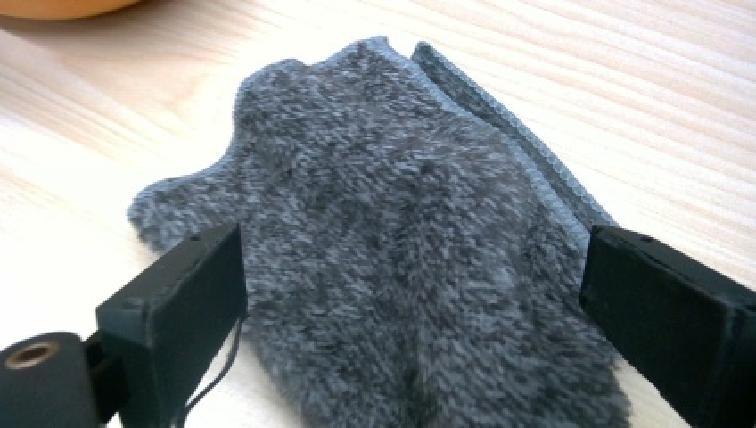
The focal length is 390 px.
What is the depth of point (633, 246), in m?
0.08
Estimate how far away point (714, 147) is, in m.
0.17
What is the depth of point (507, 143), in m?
0.13
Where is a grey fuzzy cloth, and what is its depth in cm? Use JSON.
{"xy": [416, 216], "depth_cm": 11.5}
